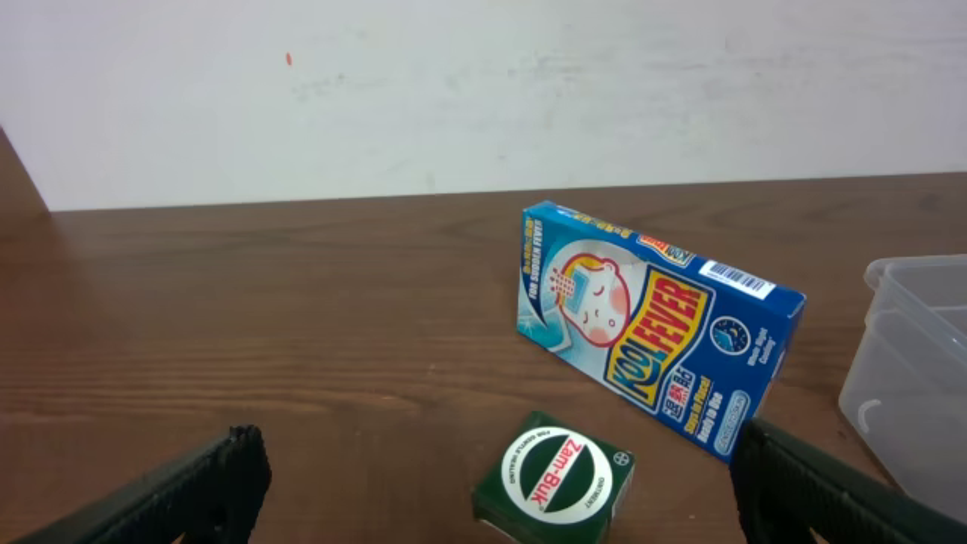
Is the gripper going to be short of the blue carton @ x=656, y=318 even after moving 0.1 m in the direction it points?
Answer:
Yep.
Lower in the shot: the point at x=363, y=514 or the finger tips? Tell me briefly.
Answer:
In the shot, the point at x=363, y=514 appears lower than the finger tips.
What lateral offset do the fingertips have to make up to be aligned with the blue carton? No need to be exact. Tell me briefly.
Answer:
Something like 0.10 m to the right.
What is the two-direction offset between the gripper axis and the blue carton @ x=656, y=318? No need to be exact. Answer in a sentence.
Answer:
It's 0.10 m to the right and 0.08 m down.
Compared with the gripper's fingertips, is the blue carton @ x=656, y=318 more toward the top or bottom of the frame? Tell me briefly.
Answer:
The blue carton @ x=656, y=318 is closer to the top edge than the gripper's fingertips.
